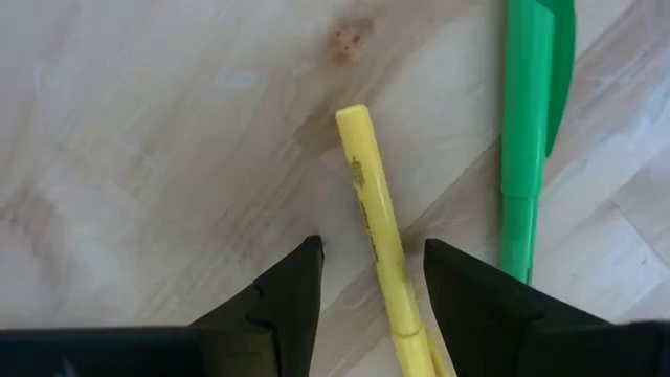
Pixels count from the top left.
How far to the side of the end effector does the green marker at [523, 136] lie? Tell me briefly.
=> Maybe 4.0 centimetres to the right.
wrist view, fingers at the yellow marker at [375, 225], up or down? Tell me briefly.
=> It's up.
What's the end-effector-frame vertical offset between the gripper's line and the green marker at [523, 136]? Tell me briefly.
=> Nudge it 3.8 centimetres up.
